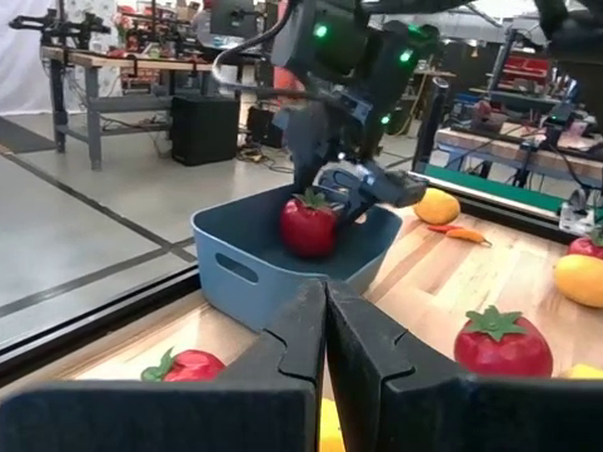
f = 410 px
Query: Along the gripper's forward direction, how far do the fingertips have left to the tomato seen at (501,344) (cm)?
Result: I'd say 15.1 centimeters.
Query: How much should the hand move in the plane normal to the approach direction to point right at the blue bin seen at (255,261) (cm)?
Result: It's 3.7 centimeters left and 7.4 centimeters down.
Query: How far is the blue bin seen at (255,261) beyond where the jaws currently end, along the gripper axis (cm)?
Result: That'd be 18.8 centimeters.
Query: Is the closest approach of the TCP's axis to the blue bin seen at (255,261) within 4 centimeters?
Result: no
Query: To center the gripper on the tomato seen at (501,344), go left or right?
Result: Right, no doubt.
